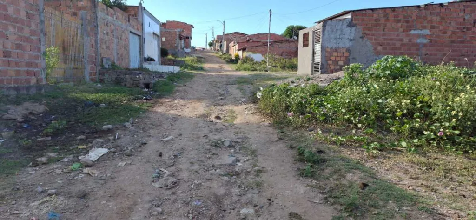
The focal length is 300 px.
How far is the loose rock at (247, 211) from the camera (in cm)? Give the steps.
Edges: (239, 212), (254, 210)
Real size ≈ 13.3 cm
Apparent size = √((254 − 239)² + (212 − 210)²) = 15 px
Distance = focal length × real size / apparent size = 300 × 13.3 / 15 = 266.0 cm
